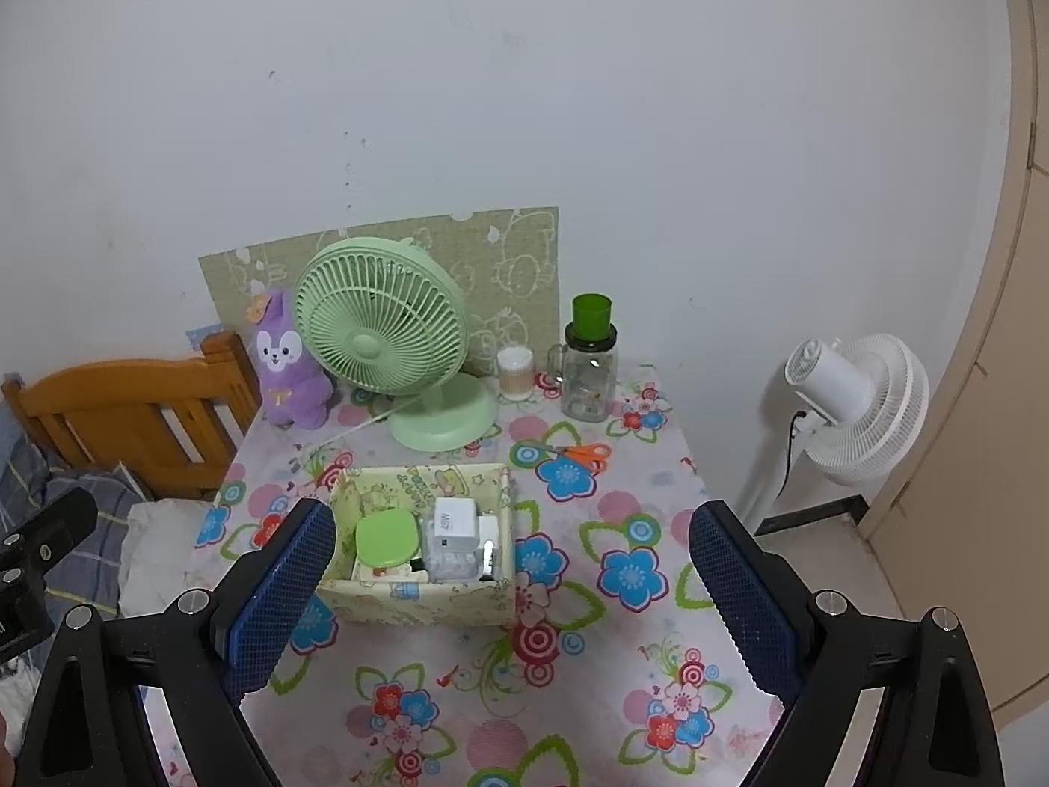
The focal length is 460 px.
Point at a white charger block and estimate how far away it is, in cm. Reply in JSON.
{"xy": [455, 523], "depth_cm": 47.2}
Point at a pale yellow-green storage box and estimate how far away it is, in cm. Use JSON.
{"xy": [418, 602], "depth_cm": 39.0}
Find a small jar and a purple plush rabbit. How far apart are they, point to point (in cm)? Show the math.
Small jar: at (515, 374), depth ≈ 70.3 cm
Purple plush rabbit: at (287, 362), depth ≈ 65.6 cm
Offset in the image plane ≈ 35.5 cm
Depth offset = 70.3 - 65.6 = 4.7 cm
Total distance = √(offset in the image plane² + depth offset²) = √(35.5² + 4.7²) = 35.8 cm
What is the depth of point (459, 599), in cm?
38.8
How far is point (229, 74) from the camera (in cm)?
46.3
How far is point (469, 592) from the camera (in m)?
0.381
